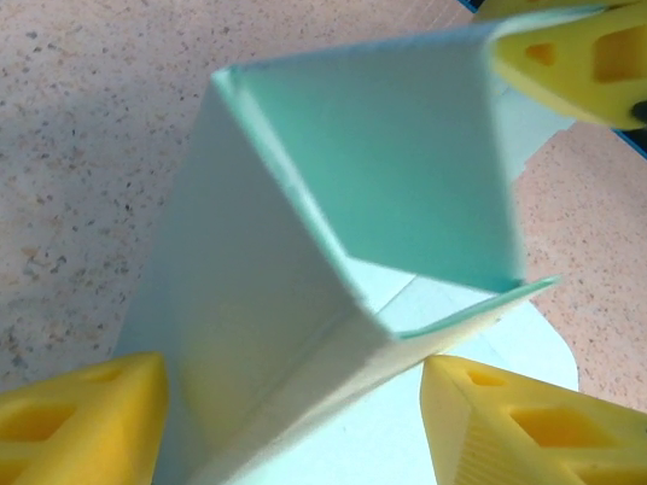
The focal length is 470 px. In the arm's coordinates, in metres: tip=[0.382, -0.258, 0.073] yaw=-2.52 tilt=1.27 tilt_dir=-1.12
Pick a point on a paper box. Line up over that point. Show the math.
Paper box: at (263, 315)
Where the gripper would land: (293, 378)
Error right in the image ≈ -0.018 m
Error up in the image ≈ -0.005 m (as if seen from straight overhead; perspective puts the point's pixel above the landing spot)
Image right, in the arm's axes = (cos(yaw), sin(yaw)) = (cos(-2.52), sin(-2.52)) = (-0.813, -0.582)
Image up, in the arm's axes = (-sin(yaw), cos(yaw)) = (0.582, -0.813)
Move = error right * image right + error up * image up = -0.018 * (-0.813, -0.582) + (-0.005) * (0.582, -0.813) = (0.012, 0.015) m
Goal = tip + move = (0.382, -0.258) + (0.012, 0.015) = (0.394, -0.243) m
Distance to move = sqrt(0.012^2 + 0.015^2) = 0.019 m
Lined up to begin with (within 0.02 m)? 0.019 < 0.02, so yes
